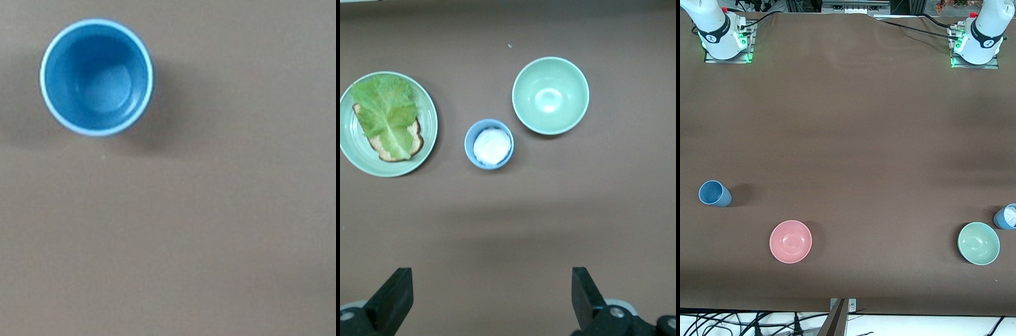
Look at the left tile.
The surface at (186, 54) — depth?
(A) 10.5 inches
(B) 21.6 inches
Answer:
B
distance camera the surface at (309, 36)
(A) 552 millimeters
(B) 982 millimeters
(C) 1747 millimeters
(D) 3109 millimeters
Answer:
A
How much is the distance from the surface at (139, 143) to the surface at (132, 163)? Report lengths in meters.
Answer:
0.020 meters
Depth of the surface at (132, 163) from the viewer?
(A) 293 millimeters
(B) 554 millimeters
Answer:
B
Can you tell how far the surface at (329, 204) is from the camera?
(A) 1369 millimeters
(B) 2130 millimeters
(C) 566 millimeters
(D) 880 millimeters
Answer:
C
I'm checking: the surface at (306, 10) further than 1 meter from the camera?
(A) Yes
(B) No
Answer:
B
